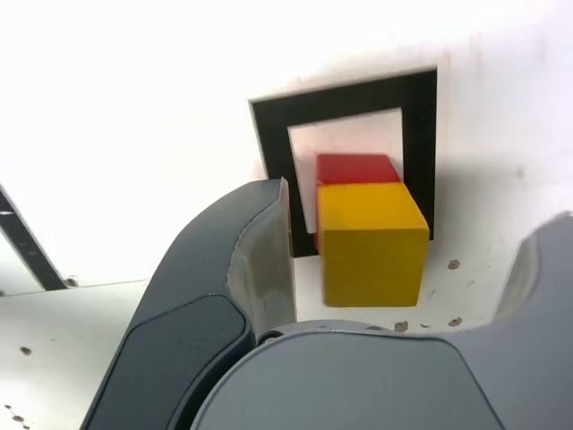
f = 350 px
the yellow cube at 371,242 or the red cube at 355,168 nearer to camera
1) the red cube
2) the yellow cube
2) the yellow cube
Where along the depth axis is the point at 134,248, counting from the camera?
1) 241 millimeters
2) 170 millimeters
1) 241 millimeters
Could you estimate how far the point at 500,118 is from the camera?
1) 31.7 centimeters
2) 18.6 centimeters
2) 18.6 centimeters
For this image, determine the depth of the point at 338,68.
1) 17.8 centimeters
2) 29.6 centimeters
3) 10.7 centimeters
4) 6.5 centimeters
1) 17.8 centimeters
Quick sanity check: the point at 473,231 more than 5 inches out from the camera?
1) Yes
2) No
1) Yes
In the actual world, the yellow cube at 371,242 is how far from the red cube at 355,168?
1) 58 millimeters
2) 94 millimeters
1) 58 millimeters
